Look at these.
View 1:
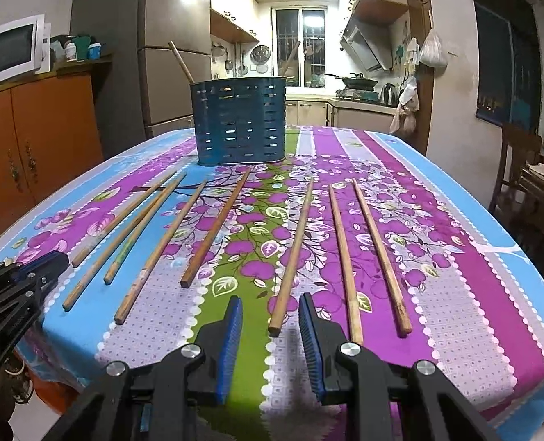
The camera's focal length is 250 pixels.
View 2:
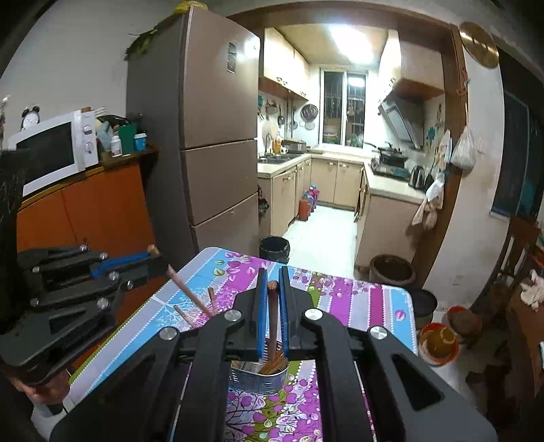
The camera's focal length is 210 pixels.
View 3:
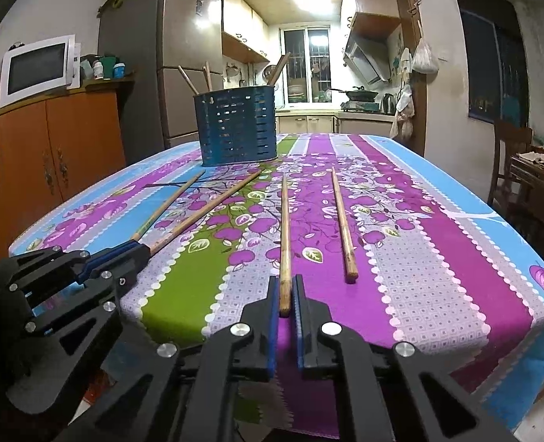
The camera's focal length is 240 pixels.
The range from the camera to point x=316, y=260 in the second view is 198.6 centimetres.
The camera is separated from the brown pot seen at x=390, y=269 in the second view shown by 146.7 centimetres.
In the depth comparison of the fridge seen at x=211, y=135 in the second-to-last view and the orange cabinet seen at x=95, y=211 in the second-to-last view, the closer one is the orange cabinet.
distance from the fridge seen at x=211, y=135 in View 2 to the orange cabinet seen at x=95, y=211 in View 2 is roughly 61.9 centimetres
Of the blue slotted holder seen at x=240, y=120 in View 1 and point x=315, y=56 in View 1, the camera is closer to the blue slotted holder seen at x=240, y=120 in View 1.
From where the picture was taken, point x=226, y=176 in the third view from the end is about 34.9 centimetres away.
